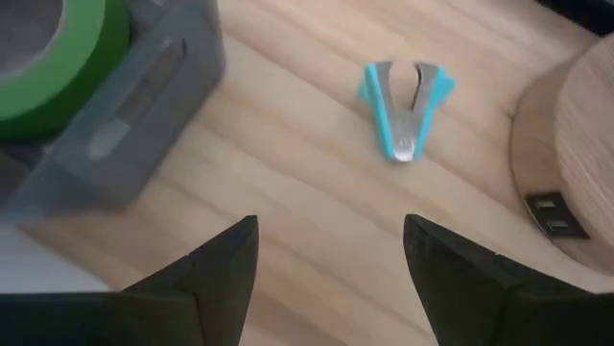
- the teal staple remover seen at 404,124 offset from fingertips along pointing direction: 7.8 cm.
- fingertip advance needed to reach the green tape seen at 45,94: 6.1 cm.
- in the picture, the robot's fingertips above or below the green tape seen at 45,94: Below.
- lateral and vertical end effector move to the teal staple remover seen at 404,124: 4.5 cm right and 2.1 cm up.
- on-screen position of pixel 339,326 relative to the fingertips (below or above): Below.
